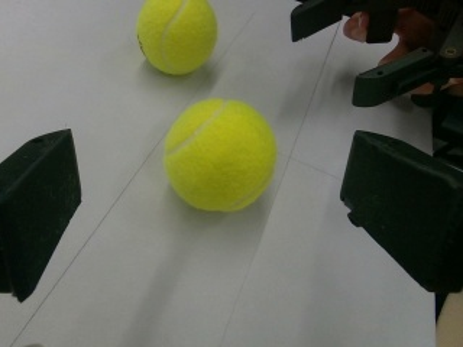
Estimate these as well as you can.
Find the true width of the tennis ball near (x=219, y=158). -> Width-wise, the tennis ball near (x=219, y=158) comes in at 61 mm.
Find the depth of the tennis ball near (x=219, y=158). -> The tennis ball near (x=219, y=158) has a depth from the camera of 158 mm.
